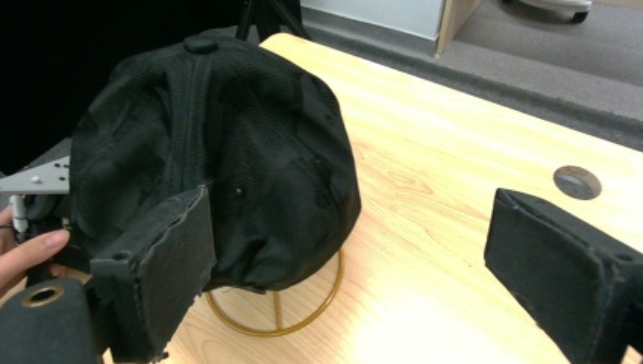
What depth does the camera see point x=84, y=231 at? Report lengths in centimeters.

18.3cm.

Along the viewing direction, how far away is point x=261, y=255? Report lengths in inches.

7.1in.

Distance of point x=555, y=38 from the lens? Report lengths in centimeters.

148.6cm.

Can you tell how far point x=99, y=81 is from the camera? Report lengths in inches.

52.8in.

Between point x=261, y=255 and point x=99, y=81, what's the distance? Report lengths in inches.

60.0in.

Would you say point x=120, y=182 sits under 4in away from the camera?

No.

